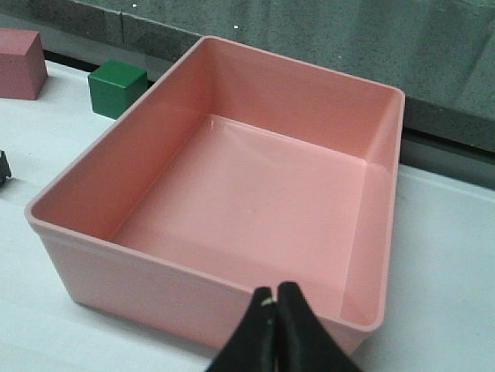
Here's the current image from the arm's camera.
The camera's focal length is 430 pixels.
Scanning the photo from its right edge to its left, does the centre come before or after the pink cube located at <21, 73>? before
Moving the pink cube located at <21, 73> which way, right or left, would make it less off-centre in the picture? right
